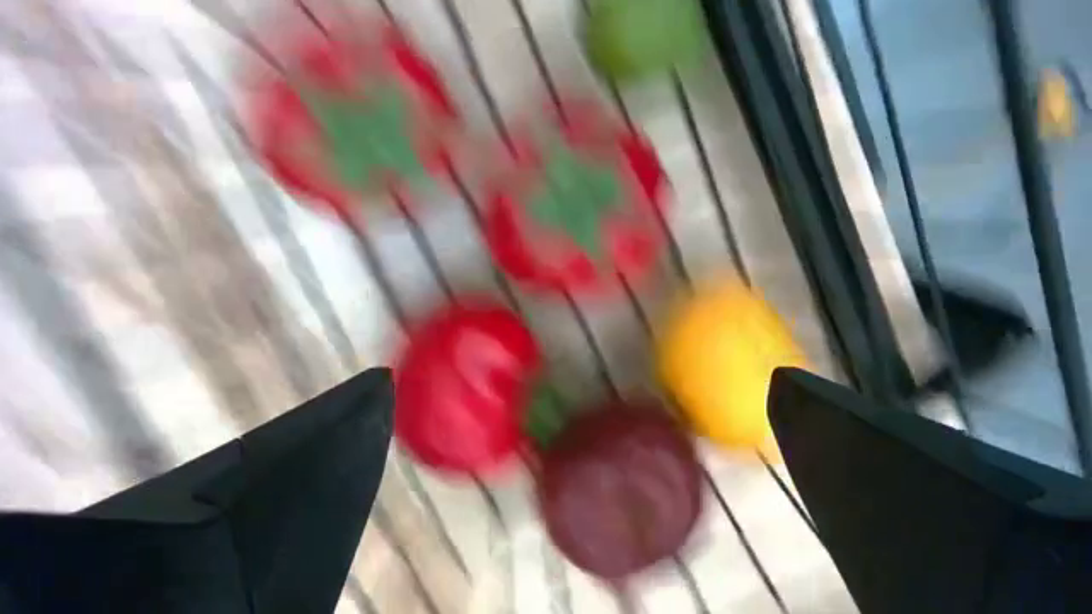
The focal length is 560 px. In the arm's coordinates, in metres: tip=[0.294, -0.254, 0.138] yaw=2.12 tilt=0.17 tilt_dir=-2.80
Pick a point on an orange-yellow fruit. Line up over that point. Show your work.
Orange-yellow fruit: pixel (726, 362)
Spot straight below the gripper: (554, 281)
Gap right in the image ≈ 0.061 m
Gap up in the image ≈ -0.022 m
Image right, in the arm's axes = (cos(yaw), sin(yaw)) = (cos(2.12), sin(2.12)) = (-0.522, 0.853)
Image up, in the arm's axes = (-sin(yaw), cos(yaw)) = (-0.853, -0.522)
Move = gap right × image right + gap up × image up = 0.061 × (-0.522, 0.853) + (-0.022) × (-0.853, -0.522) = (-0.013, 0.064) m
New position = tip + move = (0.294, -0.254) + (-0.013, 0.064) = (0.281, -0.190) m
Length of the move = √((-0.013)² + 0.064²) = 0.065 m
Already lined up (within 0.02 m)? 0.065 ≥ 0.02, so no
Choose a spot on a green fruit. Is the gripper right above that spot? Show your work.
Green fruit: pixel (640, 33)
Spot straight below the gripper: (554, 281)
Gap right in the image ≈ 0.027 m
Gap up in the image ≈ 0.094 m
Image right, in the arm's axes = (cos(yaw), sin(yaw)) = (cos(2.12), sin(2.12)) = (-0.522, 0.853)
Image up, in the arm's axes = (-sin(yaw), cos(yaw)) = (-0.853, -0.522)
Move = gap right × image right + gap up × image up = 0.027 × (-0.522, 0.853) + 0.094 × (-0.853, -0.522) = (-0.094, -0.026) m
New position = tip + move = (0.294, -0.254) + (-0.094, -0.026) = (0.200, -0.280) m
Length of the move = √((-0.094)² + (-0.026)²) = 0.098 m
Lined up (within 0.02 m)? 0.098 ≥ 0.02, so no
